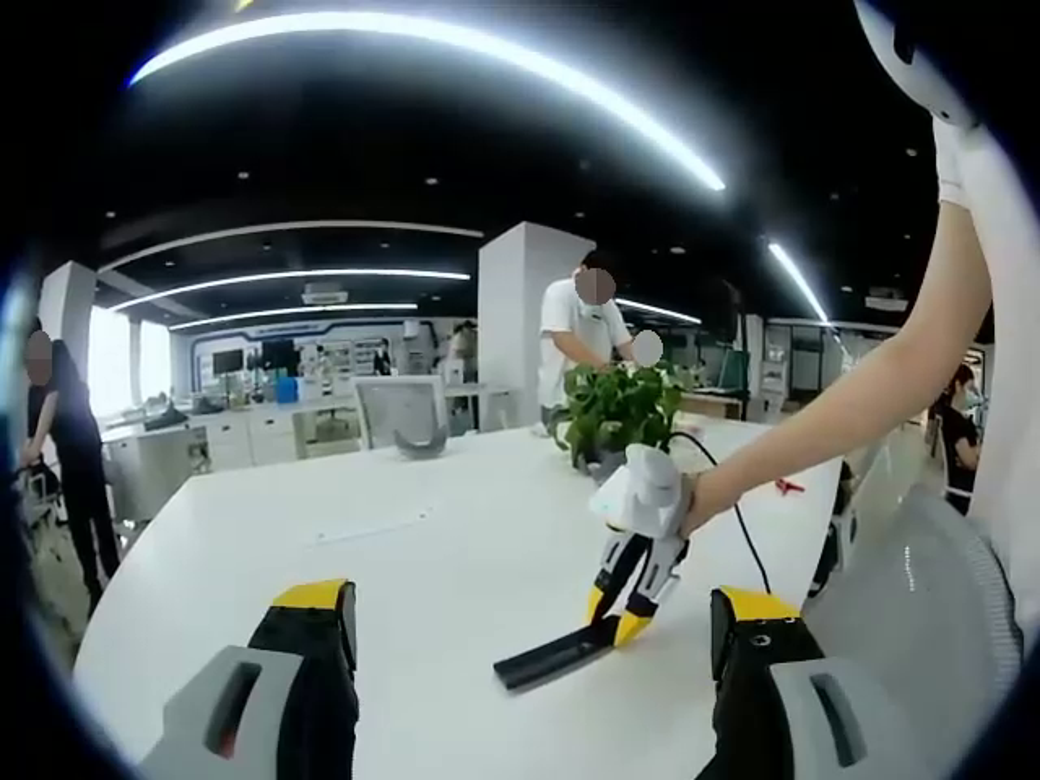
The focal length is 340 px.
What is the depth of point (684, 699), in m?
0.21
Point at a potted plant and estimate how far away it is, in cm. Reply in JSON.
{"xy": [619, 405], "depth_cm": 81.0}
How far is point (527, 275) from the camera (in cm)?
305.0
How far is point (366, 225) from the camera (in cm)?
287.3
